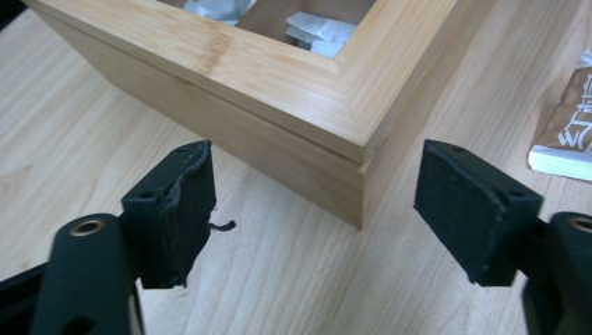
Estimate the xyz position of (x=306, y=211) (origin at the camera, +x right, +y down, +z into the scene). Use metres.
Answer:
(0.006, 0.025, 0.171)

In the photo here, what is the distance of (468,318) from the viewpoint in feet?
0.447

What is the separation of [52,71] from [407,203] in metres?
0.318

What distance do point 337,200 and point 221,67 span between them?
0.075 metres

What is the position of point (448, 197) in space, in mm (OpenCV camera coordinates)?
(38, 7, 75)

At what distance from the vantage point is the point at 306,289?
0.506ft

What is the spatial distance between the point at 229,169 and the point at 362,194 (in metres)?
0.104

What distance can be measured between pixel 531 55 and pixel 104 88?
0.311 m

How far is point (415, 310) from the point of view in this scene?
5.57 inches

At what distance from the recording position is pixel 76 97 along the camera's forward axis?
250mm

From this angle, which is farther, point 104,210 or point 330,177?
point 104,210

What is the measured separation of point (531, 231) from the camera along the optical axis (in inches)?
2.37

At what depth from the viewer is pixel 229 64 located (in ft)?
0.368

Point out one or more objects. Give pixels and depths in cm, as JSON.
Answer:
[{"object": "sachet", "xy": [566, 131], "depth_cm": 15.0}, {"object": "box", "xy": [279, 105], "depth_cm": 9.9}]

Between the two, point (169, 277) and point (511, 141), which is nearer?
point (169, 277)

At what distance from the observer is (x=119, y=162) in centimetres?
21.1

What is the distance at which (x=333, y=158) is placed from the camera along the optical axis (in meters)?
0.101

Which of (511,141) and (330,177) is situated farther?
(511,141)
